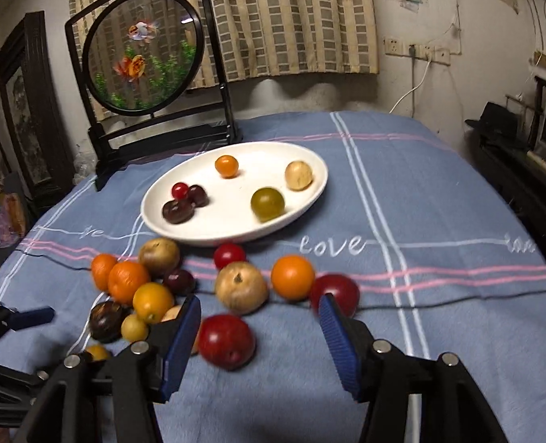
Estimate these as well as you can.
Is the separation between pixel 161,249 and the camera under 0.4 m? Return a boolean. True
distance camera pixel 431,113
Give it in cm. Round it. 91 cm
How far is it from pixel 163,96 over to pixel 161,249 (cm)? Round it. 38 cm
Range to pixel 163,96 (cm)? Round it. 44 cm
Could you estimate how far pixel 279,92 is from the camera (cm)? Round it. 101 cm
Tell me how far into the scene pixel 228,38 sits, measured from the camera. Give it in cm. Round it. 77 cm
